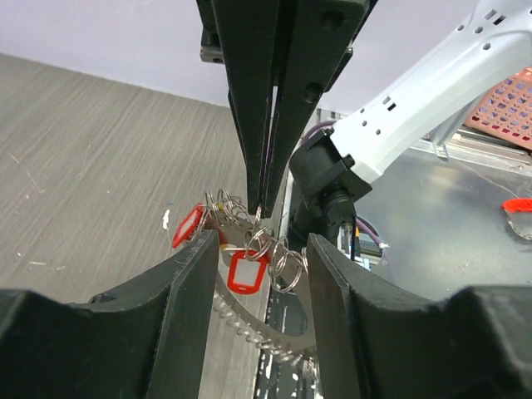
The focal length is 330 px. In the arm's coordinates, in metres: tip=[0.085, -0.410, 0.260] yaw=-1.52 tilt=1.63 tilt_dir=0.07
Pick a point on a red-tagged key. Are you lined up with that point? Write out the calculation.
Red-tagged key: at (246, 273)
Spot straight below the gripper: (223, 380)
Error right in the picture ≈ 0.001 m
Error up in the picture ≈ 0.018 m
Picture right, in the arm's axes = (cos(yaw), sin(yaw)) = (cos(-1.52), sin(-1.52)) = (0.051, -0.999)
Picture up, in the arm's axes = (-sin(yaw), cos(yaw)) = (0.999, 0.051)
Move = error right × picture right + error up × picture up = 0.001 × (0.051, -0.999) + 0.018 × (0.999, 0.051) = (0.018, 0.000) m
New position = tip + move = (0.085, -0.410) + (0.018, 0.000) = (0.103, -0.410) m
Distance to move = √(0.018² + 0.000²) = 0.018 m
Lined up (within 0.02 m)? 0.018 < 0.02, so yes
